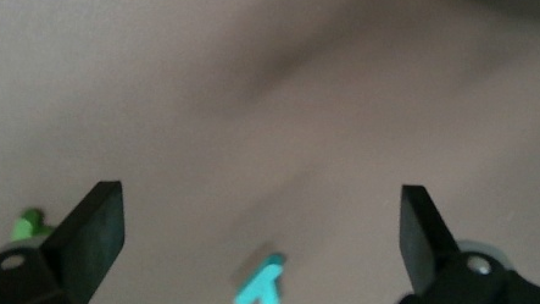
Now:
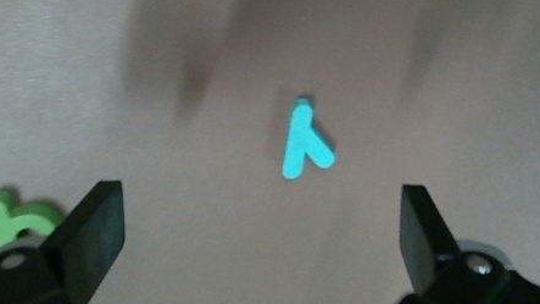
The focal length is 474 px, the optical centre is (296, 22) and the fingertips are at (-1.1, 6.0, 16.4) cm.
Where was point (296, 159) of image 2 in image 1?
[250, 297]
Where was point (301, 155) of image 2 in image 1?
[255, 296]
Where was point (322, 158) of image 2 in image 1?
out of view
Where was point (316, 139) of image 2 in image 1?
[271, 290]
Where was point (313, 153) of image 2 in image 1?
[265, 298]
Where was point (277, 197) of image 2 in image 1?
out of view
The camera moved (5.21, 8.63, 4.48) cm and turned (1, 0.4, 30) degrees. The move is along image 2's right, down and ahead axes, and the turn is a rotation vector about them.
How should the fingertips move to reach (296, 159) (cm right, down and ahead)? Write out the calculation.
Same point in image 1: (250, 297)
Lens distortion: small
Without the rotation = (250, 297) rotated by (-1, -0.4, -30) degrees = (394, 295)
Parallax in y = 295 − 159 = 136 px
Pixels from centre = 295 − 22 = 273 px
Depth = (focal length × move down − pixels from centre × move ahead) / parallax = (474 × 8.63 − 273 × 4.48) / 136 = (4090.62 − 1223.04) / 136 = 2867.58 / 136 = 21.1 cm
Right of the camera = (x − centre x) × depth / focal length = (296 − 296) × 21.1 / 474 = 0.0 cm
Down from the camera = (y − centre y) × depth / focal length = (159 − 22) × 21.1 / 474 = 6.1 cm
Offset = (right, down, depth) − fingertips = (0.0, 6.1, 21.1) − (-1.1, 6.0, 16.4) = (1.1, 0.1, 4.7) cm
Between the fingers? no
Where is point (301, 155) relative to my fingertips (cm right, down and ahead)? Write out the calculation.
Same point in image 1: (255, 296)
Lens distortion: small
Without the rotation = (255, 296) rotated by (-1, -0.4, -30) degrees = (397, 291)
Parallax in y = 291 − 155 = 136 px
Pixels from centre = 291 − 22 = 269 px
Depth = (focal length × move down − pixels from centre × move ahead) / parallax = (474 × 8.63 − 269 × 4.48) / 136 = (4090.62 − 1205.12) / 136 = 2885.5 / 136 = 21.2 cm
Right of the camera = (x − centre x) × depth / focal length = (301 − 296) × 21.2 / 474 = 0.2 cm
Down from the camera = (y − centre y) × depth / focal length = (155 − 22) × 21.2 / 474 = 5.9 cm
Offset = (right, down, depth) − fingertips = (0.2, 5.9, 21.2) − (-1.1, 6.0, 16.4) = (1.3, -0.1, 4.8) cm
Between the fingers? no
